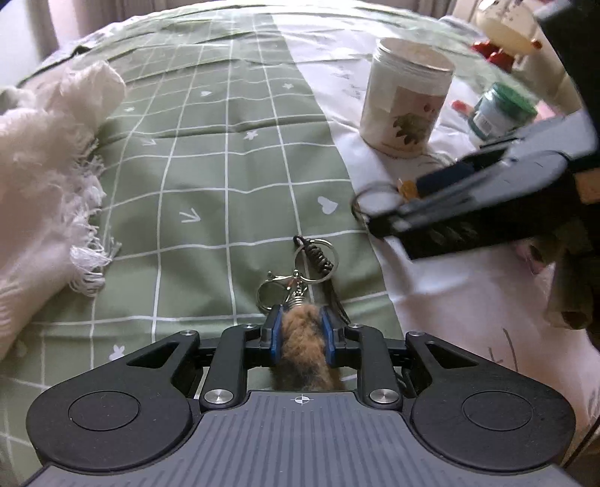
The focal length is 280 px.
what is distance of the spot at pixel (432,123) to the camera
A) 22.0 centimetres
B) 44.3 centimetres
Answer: A)
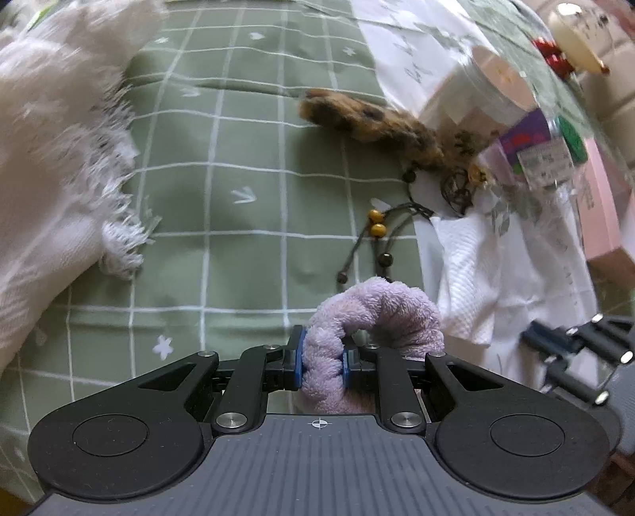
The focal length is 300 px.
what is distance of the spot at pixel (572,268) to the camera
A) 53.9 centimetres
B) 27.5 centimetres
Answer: B)
